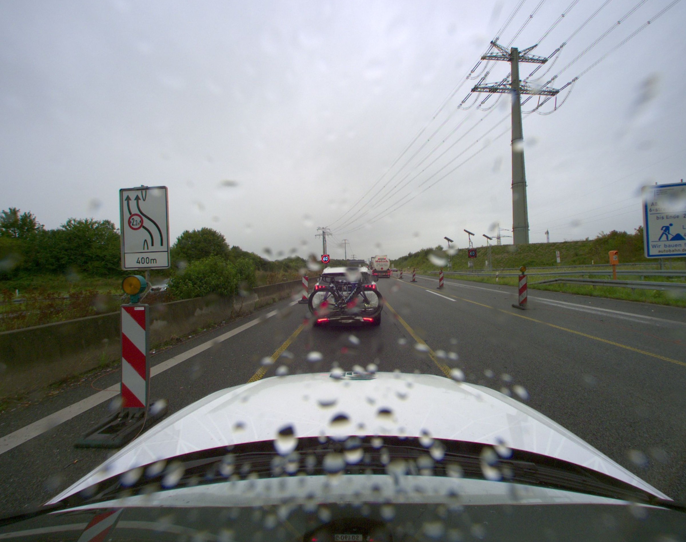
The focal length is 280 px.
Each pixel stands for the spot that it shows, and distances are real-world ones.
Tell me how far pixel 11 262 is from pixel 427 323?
61635mm

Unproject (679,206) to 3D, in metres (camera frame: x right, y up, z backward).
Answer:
(19.11, 3.63, -15.39)

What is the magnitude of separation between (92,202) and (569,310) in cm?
1382

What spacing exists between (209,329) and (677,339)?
33.4 ft

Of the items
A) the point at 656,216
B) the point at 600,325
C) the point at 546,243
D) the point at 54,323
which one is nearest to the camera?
the point at 54,323

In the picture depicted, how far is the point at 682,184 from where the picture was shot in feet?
50.2

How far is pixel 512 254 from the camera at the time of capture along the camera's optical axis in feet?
198

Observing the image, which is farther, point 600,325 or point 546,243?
point 546,243

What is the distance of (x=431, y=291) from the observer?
669 inches

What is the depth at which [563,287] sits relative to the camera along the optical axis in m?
15.7

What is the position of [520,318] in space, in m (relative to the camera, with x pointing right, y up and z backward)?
(5.05, -1.35, -7.85)

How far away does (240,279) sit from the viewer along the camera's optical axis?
918cm

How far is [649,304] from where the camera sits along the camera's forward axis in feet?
32.5

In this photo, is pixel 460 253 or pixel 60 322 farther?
pixel 460 253

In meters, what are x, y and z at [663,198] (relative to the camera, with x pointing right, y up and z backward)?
(18.43, 4.09, -15.60)

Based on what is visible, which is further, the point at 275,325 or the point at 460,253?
the point at 460,253

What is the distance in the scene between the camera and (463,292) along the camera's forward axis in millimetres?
15687

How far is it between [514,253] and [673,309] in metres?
58.2

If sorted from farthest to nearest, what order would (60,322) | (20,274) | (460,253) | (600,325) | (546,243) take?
(460,253) > (546,243) > (20,274) > (600,325) > (60,322)

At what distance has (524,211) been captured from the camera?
239 feet

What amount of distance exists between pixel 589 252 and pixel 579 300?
166ft

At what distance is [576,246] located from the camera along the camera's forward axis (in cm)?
5166

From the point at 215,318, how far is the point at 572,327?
9.06 metres
